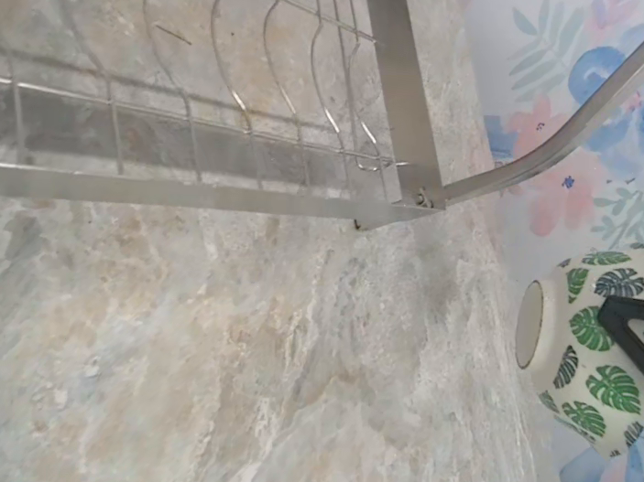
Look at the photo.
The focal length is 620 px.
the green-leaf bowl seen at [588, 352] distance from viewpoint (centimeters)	35.0
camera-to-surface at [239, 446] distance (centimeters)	31.1
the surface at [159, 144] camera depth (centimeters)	30.6
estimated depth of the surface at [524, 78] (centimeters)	70.1
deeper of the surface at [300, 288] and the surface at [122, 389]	surface at [300, 288]
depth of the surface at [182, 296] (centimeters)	29.9
